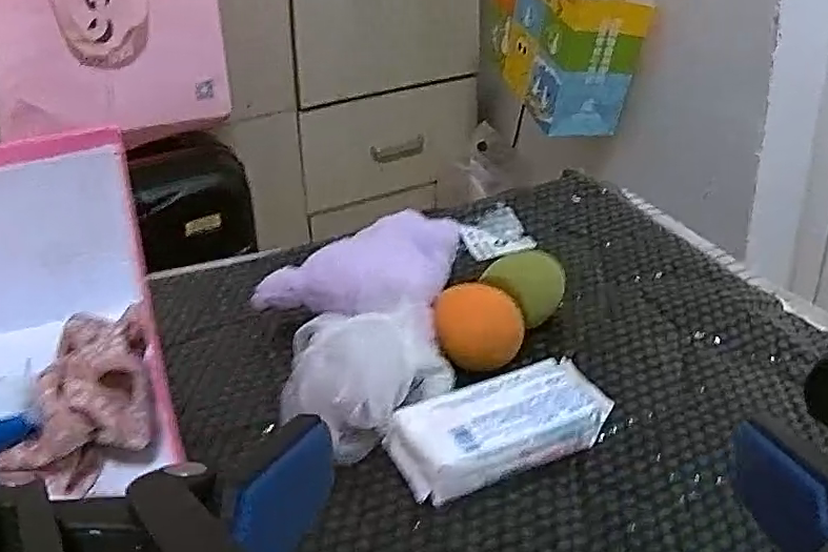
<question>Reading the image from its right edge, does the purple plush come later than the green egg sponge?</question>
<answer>Yes</answer>
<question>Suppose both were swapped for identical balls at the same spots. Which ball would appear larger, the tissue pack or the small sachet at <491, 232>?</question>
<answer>The tissue pack</answer>
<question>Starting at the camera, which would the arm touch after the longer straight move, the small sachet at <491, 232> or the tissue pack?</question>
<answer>The small sachet</answer>
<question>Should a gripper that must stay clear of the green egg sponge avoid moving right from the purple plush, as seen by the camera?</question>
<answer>Yes</answer>
